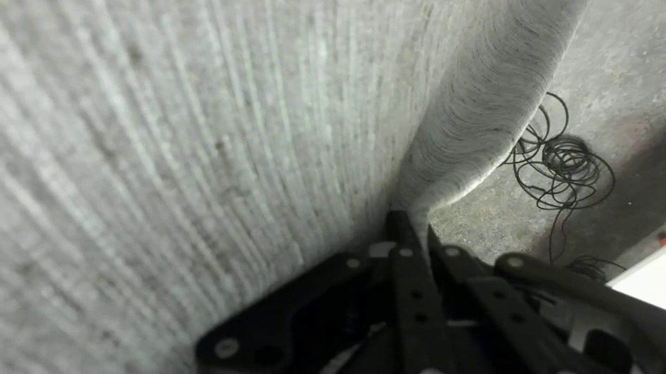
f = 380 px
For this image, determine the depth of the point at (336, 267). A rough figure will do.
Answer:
12 cm
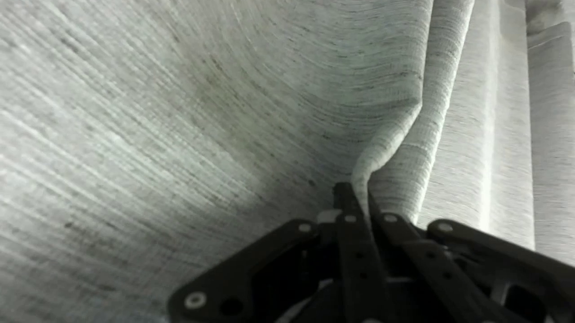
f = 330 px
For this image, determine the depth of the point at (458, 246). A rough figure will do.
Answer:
11 cm
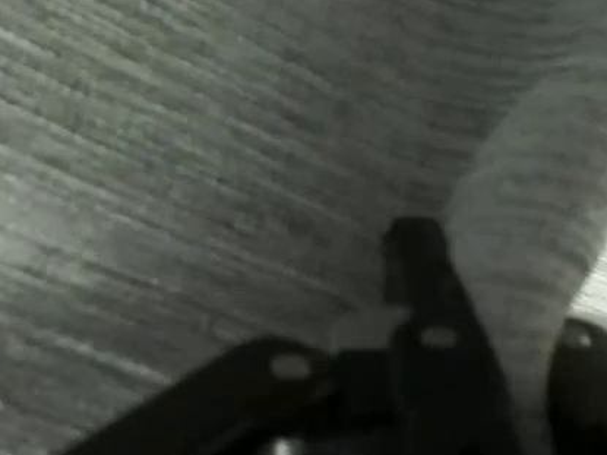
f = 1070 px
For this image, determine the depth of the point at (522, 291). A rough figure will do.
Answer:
14 cm
